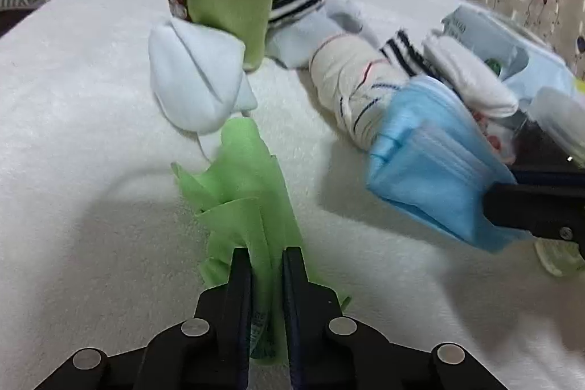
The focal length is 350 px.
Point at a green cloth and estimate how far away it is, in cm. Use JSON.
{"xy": [240, 198], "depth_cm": 12.6}
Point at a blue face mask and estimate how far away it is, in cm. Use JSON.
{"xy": [433, 164], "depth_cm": 11.2}
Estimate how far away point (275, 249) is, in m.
0.116
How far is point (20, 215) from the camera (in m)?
0.137
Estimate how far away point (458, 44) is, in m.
0.247
